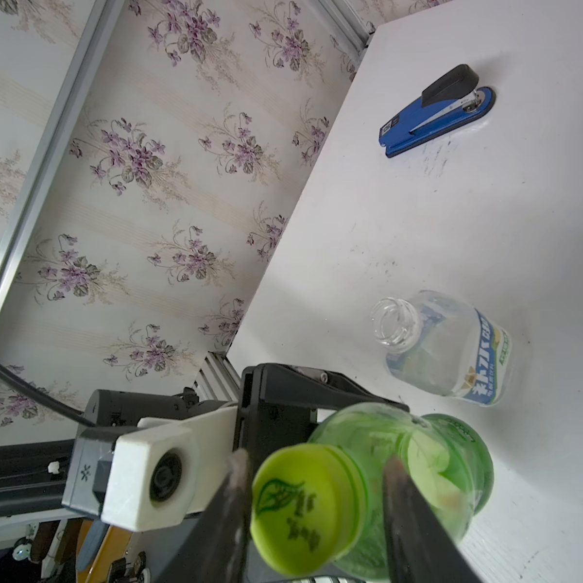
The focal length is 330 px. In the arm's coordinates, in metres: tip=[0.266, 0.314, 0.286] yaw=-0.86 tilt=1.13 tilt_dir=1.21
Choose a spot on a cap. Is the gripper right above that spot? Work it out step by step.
Cap: at (305, 510)
Where the gripper would land: (312, 476)
Gap right in the picture: about 0.000 m
Gap up in the picture: about -0.008 m
Picture right, in the arm's axes = (cos(yaw), sin(yaw)) = (cos(-0.86), sin(-0.86)) = (0.652, -0.758)
Picture up, in the arm's axes = (-sin(yaw), cos(yaw)) = (0.758, 0.652)
Move = gap right * picture right + gap up * picture up = 0.000 * (0.652, -0.758) + (-0.008) * (0.758, 0.652) = (-0.006, -0.005) m
Goal = tip + move = (0.266, 0.314) + (-0.006, -0.005) = (0.260, 0.309) m
Distance to move = sqrt((-0.006)^2 + (-0.005)^2) = 0.008 m
Lined up (within 0.02 m)? 0.008 < 0.02, so yes
